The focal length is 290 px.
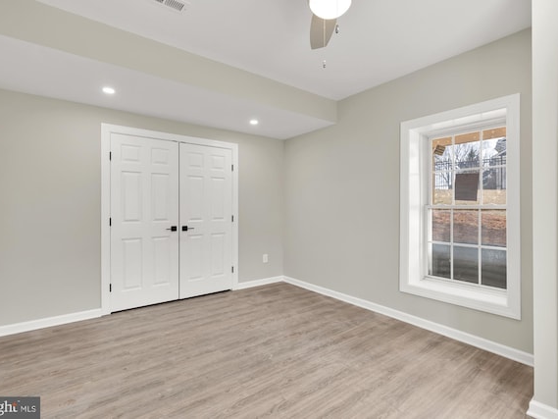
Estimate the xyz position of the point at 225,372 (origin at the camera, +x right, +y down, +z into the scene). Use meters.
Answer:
(-0.42, 1.27, 2.27)

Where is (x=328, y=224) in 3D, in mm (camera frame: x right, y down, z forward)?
(716, 213, 4193)

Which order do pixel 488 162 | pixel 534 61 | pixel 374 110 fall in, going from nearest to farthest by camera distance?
1. pixel 534 61
2. pixel 488 162
3. pixel 374 110

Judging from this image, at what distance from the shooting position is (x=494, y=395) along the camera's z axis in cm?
194

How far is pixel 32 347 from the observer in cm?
270

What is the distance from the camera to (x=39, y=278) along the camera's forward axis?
312 centimetres

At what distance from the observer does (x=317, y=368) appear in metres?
2.30

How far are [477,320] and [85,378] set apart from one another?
3.31m

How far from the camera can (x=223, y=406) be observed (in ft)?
6.18

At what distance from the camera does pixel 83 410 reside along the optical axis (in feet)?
6.10

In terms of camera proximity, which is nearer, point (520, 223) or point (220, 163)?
point (520, 223)

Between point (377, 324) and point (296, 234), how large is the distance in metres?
2.00

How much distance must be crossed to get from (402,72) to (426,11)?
0.97 meters

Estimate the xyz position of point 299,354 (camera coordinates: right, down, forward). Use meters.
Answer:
(0.18, 1.26, 2.52)

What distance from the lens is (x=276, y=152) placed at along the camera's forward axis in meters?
4.93

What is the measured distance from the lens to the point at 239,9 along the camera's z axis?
7.22 ft

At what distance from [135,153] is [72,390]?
255 cm

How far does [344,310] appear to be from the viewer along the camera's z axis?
357cm

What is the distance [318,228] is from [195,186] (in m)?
1.89

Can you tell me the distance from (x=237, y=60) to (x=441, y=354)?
3.37 m

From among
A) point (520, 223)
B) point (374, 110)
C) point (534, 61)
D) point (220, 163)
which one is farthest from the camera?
point (220, 163)

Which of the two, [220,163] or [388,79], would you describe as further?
[220,163]

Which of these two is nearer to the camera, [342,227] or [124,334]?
[124,334]
